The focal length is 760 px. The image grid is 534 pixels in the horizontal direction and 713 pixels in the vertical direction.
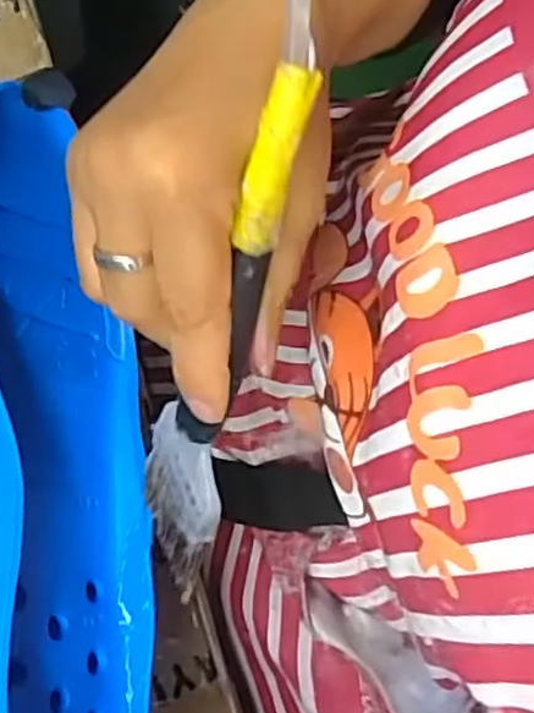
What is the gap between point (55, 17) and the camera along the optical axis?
915mm

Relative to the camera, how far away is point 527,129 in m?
0.204

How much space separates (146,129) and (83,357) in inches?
5.14

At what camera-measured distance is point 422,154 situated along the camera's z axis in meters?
0.227

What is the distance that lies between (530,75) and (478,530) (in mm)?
117

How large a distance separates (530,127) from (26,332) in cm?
18.1

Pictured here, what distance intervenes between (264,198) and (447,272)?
0.175ft

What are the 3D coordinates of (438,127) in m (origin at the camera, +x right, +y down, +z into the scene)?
(0.049, -0.068, 0.223)

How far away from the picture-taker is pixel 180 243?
195 millimetres

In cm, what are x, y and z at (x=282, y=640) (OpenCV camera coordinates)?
(0.4, 13.1, 38.5)

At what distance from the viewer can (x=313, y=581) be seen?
363 millimetres

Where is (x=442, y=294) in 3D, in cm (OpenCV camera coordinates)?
(4.5, -1.8, 21.0)

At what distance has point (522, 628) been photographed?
0.637 ft

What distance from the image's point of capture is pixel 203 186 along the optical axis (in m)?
0.188

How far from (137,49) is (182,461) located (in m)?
0.855

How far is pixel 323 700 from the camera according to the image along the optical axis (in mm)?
378

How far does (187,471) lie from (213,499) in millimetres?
13

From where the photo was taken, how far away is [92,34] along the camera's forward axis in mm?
954
